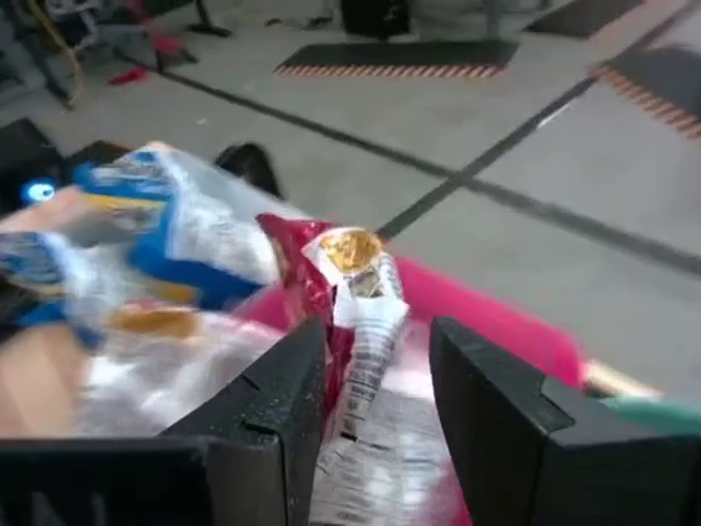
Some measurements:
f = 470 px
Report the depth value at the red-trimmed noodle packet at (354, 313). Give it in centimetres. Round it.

12 cm

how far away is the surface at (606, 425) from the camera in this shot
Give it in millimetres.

62 mm

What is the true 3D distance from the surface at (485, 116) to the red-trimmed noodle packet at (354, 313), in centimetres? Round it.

224 cm

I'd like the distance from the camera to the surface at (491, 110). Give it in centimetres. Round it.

220 cm

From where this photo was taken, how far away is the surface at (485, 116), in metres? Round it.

2.17 m

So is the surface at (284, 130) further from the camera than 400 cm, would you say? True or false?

False

